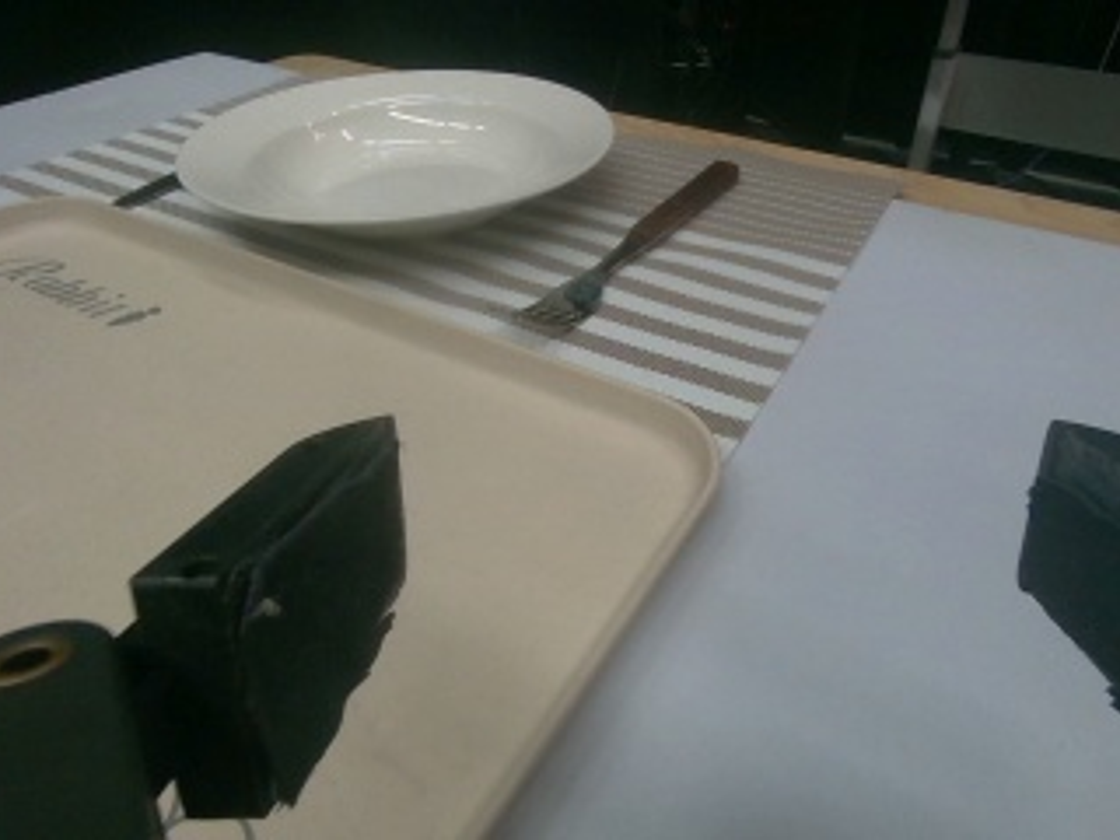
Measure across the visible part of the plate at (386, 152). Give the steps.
Real size ≈ 20.3 cm
Edges: (183, 152), (603, 152)
Size in the image = 603 − 183 = 420 px
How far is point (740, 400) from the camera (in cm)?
27.5
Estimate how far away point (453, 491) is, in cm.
23.6
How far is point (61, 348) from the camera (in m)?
0.293
